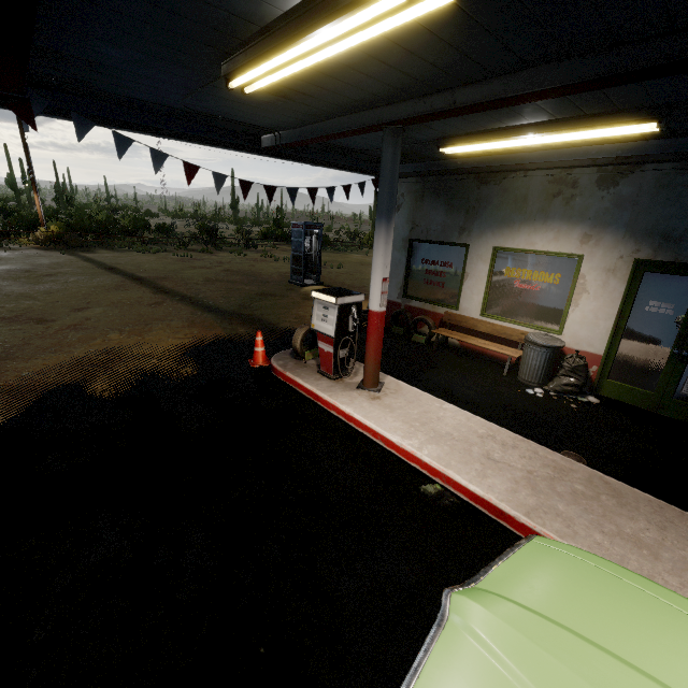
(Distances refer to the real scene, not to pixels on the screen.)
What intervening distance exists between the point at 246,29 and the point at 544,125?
4.05 metres

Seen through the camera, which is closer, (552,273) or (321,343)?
(321,343)

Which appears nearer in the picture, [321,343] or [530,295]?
[321,343]

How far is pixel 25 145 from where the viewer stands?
66.5ft

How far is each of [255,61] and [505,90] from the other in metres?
2.39

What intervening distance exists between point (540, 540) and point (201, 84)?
5.64m

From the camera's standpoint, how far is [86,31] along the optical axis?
117 inches

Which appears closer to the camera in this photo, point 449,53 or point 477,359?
point 449,53

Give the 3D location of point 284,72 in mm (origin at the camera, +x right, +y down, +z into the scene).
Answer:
(-536, -2437, 3088)

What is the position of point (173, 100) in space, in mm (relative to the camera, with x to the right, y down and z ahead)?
(-2331, -3332, 4707)

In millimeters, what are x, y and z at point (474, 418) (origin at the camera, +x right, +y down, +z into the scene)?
(1958, 1120, 5156)

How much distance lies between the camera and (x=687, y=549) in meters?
3.18

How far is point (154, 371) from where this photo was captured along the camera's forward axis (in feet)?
21.9

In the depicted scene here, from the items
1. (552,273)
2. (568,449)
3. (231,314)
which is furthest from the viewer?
(231,314)

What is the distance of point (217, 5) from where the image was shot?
250 centimetres

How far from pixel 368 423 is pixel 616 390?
5.00m

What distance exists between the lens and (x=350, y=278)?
18.2 m

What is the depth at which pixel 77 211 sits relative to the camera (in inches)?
1780

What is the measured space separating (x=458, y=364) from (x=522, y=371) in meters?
1.29

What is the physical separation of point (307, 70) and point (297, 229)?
11.7 m

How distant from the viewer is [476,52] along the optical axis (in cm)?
295

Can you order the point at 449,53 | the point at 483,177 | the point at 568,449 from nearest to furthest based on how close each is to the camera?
the point at 449,53 → the point at 568,449 → the point at 483,177

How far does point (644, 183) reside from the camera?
5.57 meters
